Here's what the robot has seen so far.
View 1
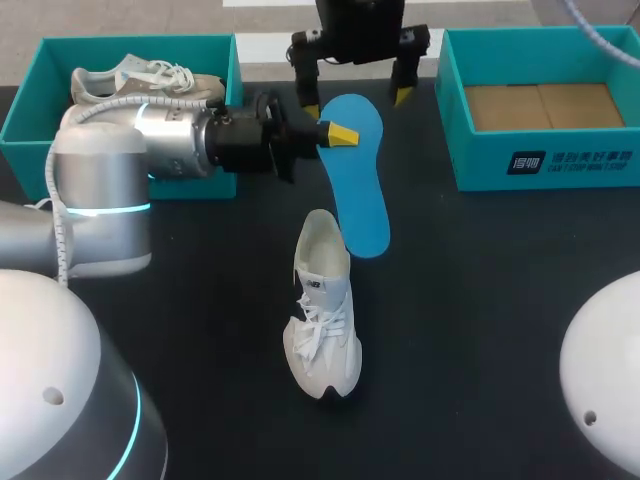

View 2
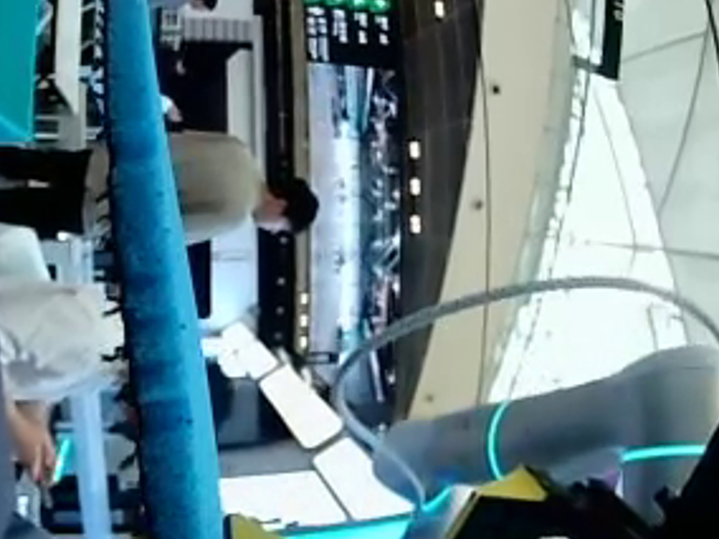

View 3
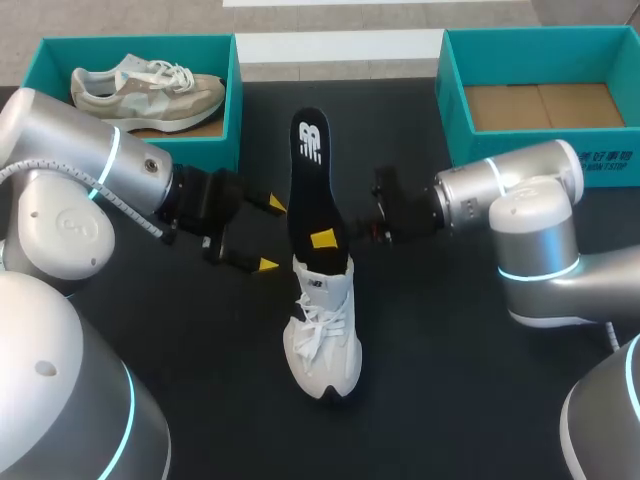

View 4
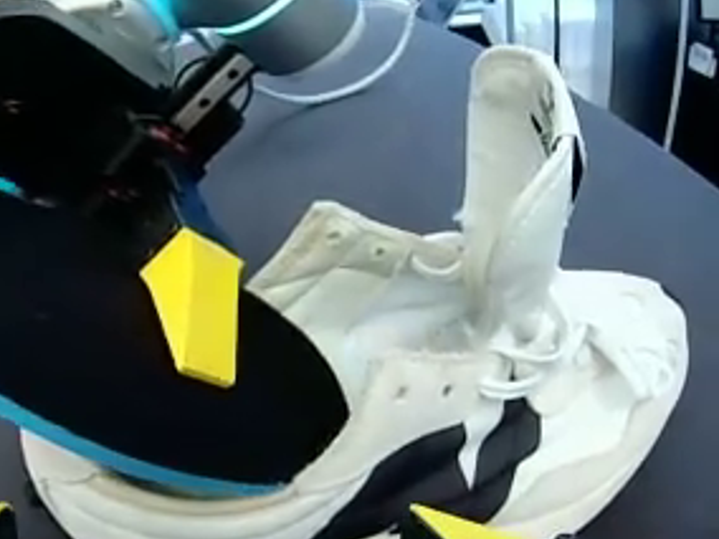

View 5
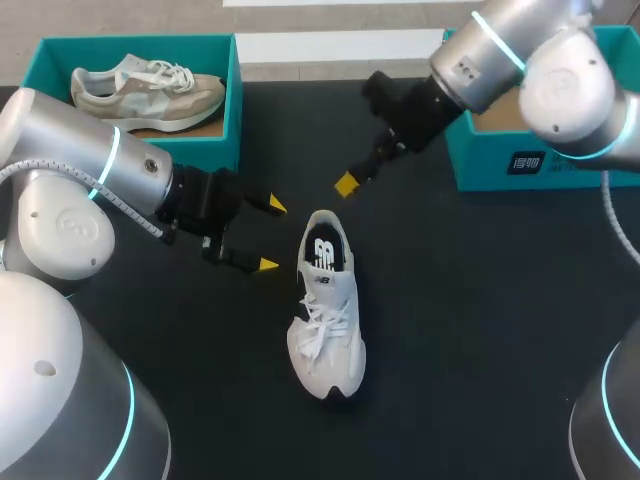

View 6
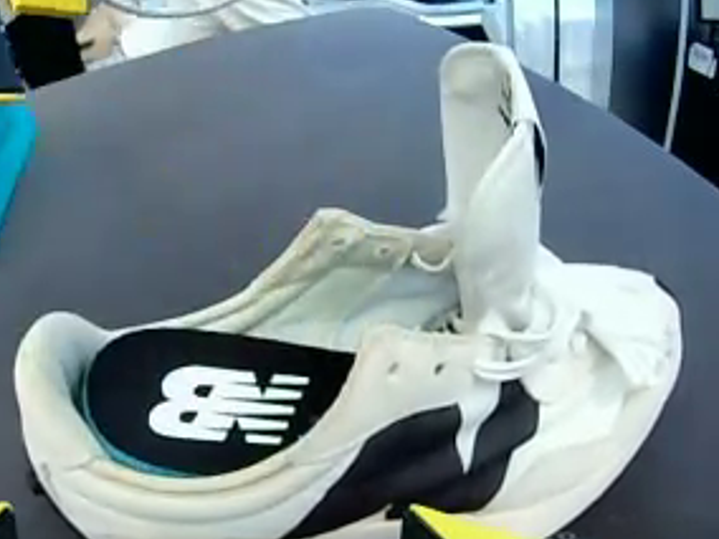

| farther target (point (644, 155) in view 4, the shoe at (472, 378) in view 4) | Point (644, 155) in view 4. |
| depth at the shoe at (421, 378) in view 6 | 0.5 ft. |
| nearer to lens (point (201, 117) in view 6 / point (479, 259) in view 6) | Point (479, 259) in view 6. |
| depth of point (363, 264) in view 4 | 0.6 ft. |
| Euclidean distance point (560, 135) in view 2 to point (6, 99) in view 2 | 18.0 ft. |
